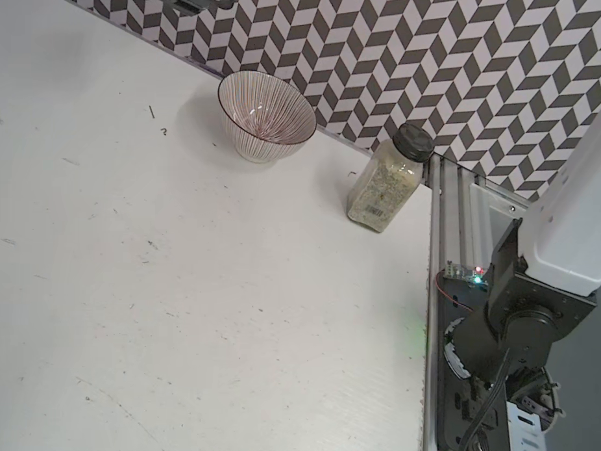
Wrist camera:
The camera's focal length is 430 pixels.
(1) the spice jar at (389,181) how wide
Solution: Around 5.6 centimetres.
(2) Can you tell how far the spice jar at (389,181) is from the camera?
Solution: Around 47.0 centimetres.
